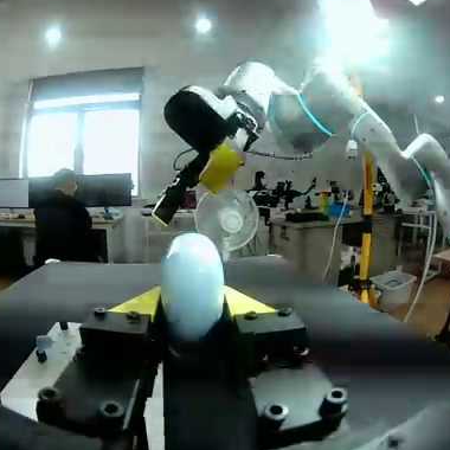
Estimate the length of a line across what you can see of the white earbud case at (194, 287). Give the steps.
True size: about 2.7 cm
Edges: (161, 287), (223, 287)
Size in the image = 223 - 161 = 62 px
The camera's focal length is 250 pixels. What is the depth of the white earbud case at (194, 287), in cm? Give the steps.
Distance = focal length * true size / size in the image = 250 * 2.7 / 62 = 10.9 cm
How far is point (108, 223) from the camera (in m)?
2.023
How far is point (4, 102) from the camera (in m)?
2.384
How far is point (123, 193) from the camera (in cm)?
236.6
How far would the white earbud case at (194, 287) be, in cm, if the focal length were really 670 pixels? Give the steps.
Distance = focal length * true size / size in the image = 670 * 2.7 / 62 = 29.2 cm
